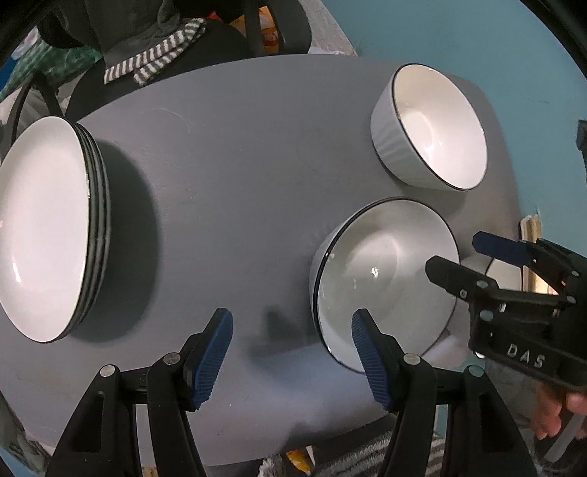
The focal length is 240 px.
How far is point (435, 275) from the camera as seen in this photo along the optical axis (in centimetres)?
13.7

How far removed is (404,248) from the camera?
17.9 cm

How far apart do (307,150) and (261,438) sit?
0.27 metres

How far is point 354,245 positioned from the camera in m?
0.18

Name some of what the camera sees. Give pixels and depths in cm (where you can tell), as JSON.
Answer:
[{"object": "striped rug", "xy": [349, 464]}, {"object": "grey table", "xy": [234, 176], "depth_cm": 16.7}, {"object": "striped cloth", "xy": [157, 57]}]

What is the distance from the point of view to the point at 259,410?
17.1 centimetres

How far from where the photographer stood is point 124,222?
0.489ft

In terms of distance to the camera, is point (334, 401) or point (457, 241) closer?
point (334, 401)

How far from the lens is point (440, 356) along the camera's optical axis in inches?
8.48

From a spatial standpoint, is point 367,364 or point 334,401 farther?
point 334,401

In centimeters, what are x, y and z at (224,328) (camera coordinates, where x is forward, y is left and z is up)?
(9.7, 3.1, -4.0)

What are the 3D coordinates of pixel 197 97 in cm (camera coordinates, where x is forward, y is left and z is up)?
(15.9, 7.9, 11.8)

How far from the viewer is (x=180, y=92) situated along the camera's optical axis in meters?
0.16

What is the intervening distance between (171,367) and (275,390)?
14.4 cm

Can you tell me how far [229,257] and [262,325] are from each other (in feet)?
0.19

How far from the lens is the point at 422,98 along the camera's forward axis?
0.17m

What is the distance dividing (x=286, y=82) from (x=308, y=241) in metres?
0.14

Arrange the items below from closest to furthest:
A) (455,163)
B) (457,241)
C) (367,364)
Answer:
1. (367,364)
2. (455,163)
3. (457,241)
